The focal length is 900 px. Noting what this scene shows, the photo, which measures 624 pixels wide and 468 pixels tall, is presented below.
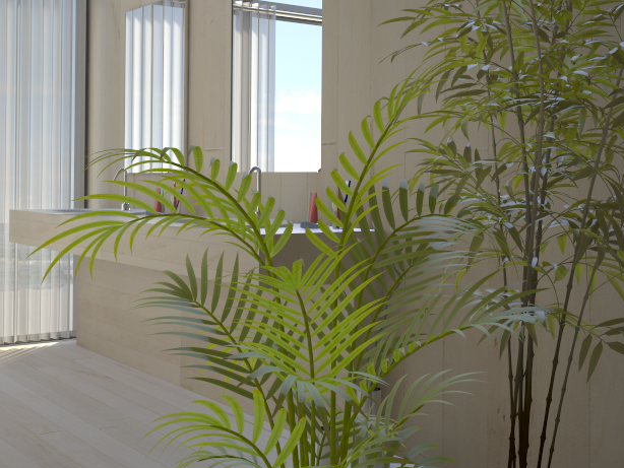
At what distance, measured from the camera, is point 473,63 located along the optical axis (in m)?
1.89

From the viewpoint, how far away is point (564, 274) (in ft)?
6.54

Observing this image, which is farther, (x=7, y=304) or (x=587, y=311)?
(x=7, y=304)

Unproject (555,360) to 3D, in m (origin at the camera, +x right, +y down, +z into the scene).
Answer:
(0.53, 0.28, 2.05)

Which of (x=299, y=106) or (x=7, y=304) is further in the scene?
(x=7, y=304)

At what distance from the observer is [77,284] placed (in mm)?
5047

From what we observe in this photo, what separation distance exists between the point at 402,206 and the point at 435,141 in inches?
51.4

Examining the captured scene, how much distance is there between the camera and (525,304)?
1.94m

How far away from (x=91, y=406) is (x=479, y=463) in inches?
65.2

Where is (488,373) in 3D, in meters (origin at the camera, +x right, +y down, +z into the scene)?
(0.54, 0.43, 2.85)

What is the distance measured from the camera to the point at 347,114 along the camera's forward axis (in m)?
3.34

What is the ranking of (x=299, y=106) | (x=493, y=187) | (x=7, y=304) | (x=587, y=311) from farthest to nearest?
(x=7, y=304) > (x=299, y=106) > (x=493, y=187) > (x=587, y=311)

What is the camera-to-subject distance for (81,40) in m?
5.05

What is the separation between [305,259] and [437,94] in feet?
3.93

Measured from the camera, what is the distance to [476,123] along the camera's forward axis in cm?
285

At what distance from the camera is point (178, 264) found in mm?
3308

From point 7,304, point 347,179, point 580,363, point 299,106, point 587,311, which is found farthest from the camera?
point 7,304

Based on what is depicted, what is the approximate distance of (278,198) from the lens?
3.70 metres

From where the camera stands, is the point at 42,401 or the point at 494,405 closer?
the point at 494,405

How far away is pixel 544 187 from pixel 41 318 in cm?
368

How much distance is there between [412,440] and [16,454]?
4.43ft

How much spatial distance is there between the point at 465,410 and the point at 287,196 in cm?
117

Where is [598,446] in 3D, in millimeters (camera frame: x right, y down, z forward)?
(773, 573, 2557)
